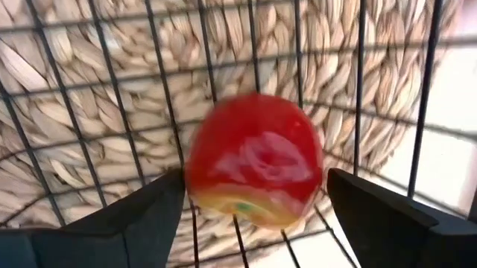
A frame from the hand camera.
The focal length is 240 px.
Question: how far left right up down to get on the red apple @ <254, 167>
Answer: 0.4 centimetres to the left / 1.3 centimetres up

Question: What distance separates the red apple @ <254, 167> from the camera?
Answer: around 9.1 centimetres

